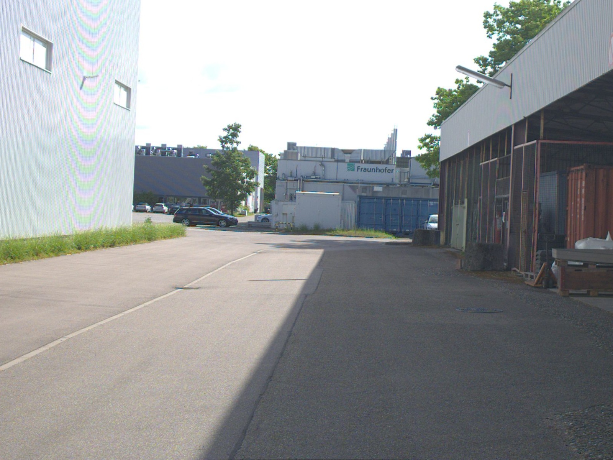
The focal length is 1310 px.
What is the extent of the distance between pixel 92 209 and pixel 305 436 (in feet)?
137

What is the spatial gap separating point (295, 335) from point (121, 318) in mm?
3479

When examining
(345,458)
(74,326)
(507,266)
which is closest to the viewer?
(345,458)

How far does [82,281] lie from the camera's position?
82.2 ft

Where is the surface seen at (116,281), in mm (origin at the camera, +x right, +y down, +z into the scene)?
(-3748, 1015, 25901)

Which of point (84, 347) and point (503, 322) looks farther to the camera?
point (503, 322)

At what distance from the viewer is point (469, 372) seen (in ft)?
41.4

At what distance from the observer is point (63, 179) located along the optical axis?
4449cm

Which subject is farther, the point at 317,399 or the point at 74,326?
the point at 74,326

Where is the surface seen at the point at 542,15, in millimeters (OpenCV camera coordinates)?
(12101, -10933, 67229)

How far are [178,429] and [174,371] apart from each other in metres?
3.17

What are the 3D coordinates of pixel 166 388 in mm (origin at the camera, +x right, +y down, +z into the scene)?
(-1182, 1336, 11126)

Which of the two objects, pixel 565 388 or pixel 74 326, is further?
pixel 74 326

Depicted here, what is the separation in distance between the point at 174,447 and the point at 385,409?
2.22 meters

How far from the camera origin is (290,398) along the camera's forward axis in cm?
1059

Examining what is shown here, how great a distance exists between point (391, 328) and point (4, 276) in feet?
33.8

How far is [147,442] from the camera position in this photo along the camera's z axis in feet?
28.3

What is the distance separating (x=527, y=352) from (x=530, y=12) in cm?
5783

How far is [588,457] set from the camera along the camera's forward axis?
8369mm

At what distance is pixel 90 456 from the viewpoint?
8264 millimetres

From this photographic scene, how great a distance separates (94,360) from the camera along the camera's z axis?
13.1 metres

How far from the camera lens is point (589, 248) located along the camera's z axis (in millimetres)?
27346

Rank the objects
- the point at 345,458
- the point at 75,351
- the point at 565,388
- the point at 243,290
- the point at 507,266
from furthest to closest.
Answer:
the point at 507,266 > the point at 243,290 > the point at 75,351 > the point at 565,388 > the point at 345,458
